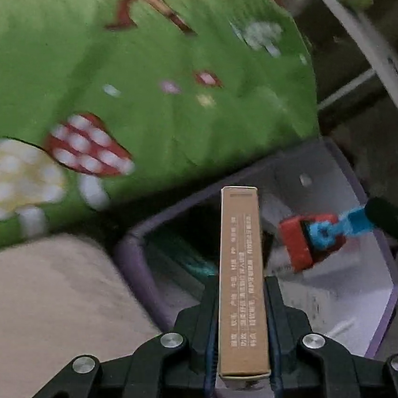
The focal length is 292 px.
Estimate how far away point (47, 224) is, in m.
0.144
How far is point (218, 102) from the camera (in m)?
0.266
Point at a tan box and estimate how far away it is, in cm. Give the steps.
Position in the image: (242, 283)
Edge pixels: (219, 283), (263, 283)
Size in pixels = 263 - 219 = 44 px
Physical size ≈ 1.5 cm
Distance from the camera = focal length × physical size / size in pixels = 292 × 1.5 / 44 = 10.0 cm
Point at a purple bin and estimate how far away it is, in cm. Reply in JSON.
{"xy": [380, 259], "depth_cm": 38.1}
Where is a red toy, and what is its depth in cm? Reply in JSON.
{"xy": [304, 242], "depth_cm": 17.9}
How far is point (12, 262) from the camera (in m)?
0.120
